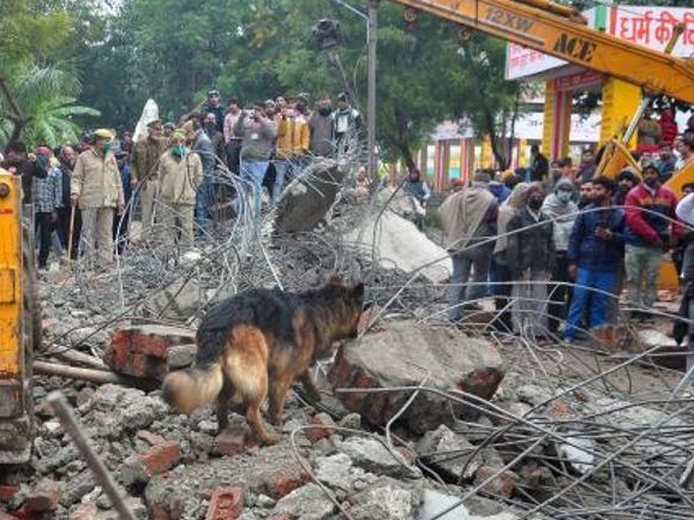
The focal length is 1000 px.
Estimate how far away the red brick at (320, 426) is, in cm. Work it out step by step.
Edges: (304, 436), (331, 419)
Real span ≈ 18.7 cm
Apparent span = sqrt((331 - 304)^2 + (436 - 419)^2) = 32 px
Depth = focal length * real span / apparent span = 1000 * 18.7 / 32 = 584.4 cm
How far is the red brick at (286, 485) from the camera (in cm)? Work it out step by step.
Edges: (265, 494), (300, 473)
Real span ≈ 20.1 cm
Apparent span = sqrt((300 - 265)^2 + (494 - 473)^2) = 41 px
Depth = focal length * real span / apparent span = 1000 * 20.1 / 41 = 490.2 cm
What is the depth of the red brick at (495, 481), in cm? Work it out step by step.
Edges: (474, 475), (515, 487)
Real span ≈ 22.7 cm
Apparent span = sqrt((515 - 474)^2 + (487 - 475)^2) = 43 px
Depth = focal length * real span / apparent span = 1000 * 22.7 / 43 = 527.9 cm
